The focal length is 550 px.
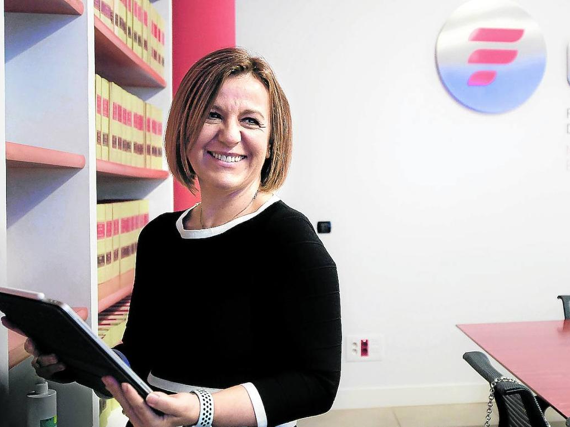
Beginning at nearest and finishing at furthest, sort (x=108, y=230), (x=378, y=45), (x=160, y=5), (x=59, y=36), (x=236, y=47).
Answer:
(x=236, y=47) → (x=59, y=36) → (x=108, y=230) → (x=160, y=5) → (x=378, y=45)

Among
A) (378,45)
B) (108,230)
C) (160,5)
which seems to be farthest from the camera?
(378,45)

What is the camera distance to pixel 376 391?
11.2 ft

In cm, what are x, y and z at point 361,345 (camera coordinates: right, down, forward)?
(47, 82, 341)

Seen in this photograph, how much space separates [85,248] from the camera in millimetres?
1475

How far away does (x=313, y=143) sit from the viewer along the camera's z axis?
3360mm

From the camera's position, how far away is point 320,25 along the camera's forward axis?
3333 mm

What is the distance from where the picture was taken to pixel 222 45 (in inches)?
104

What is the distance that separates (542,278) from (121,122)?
2.80m

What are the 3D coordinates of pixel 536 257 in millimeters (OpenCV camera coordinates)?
(1599, 276, 3498)

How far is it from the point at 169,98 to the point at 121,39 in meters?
0.58

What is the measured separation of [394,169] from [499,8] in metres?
1.17

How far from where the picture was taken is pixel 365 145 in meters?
3.39

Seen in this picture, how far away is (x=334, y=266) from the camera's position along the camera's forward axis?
1018mm

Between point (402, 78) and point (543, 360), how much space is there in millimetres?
1994

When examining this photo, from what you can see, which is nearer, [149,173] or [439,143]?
[149,173]

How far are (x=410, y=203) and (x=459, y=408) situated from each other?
128cm

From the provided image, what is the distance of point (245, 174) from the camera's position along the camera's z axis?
3.59 ft

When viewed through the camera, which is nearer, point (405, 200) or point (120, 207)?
point (120, 207)

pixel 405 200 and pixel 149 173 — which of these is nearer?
pixel 149 173

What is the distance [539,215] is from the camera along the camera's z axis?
3.49 meters

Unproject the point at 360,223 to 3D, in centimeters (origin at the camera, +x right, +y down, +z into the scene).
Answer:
(47, 6, 341)

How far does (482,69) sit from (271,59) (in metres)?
1.30
